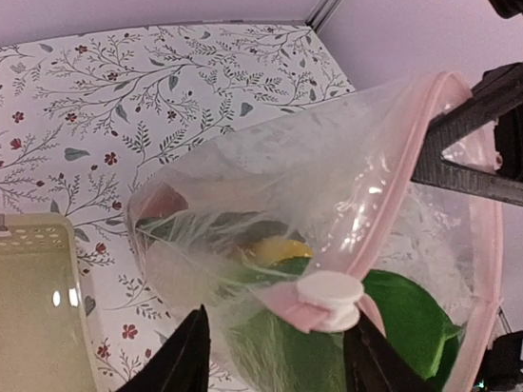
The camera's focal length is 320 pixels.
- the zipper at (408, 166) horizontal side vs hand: right
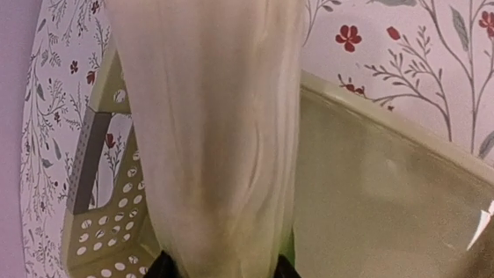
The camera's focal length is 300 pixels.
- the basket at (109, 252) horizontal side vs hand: left
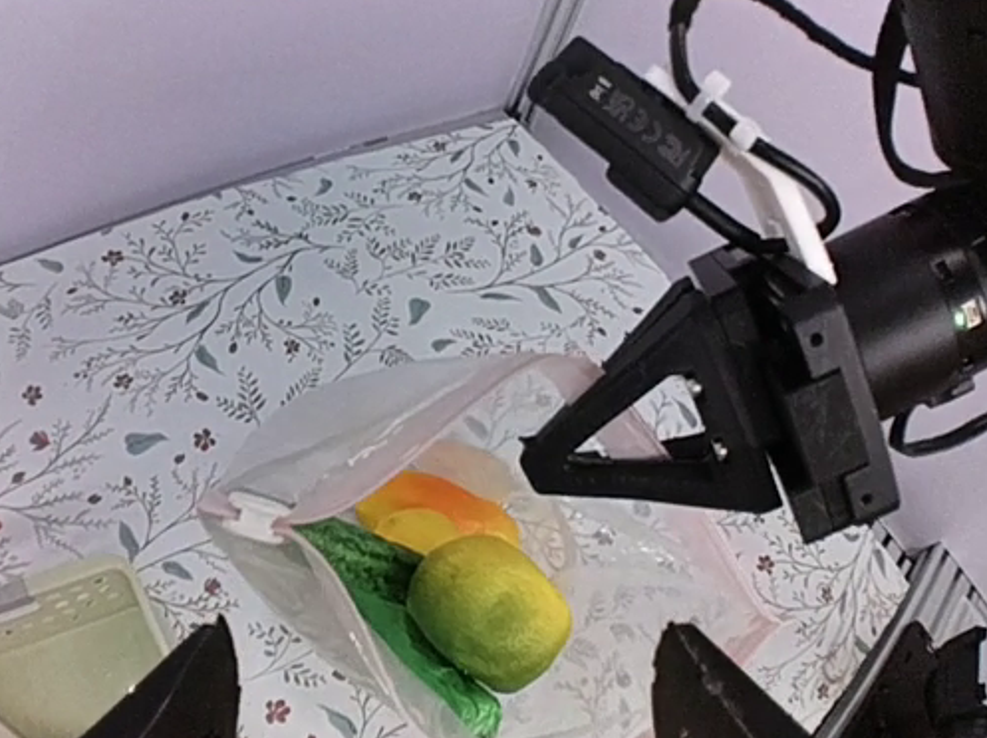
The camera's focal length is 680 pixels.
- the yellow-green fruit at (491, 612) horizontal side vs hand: right
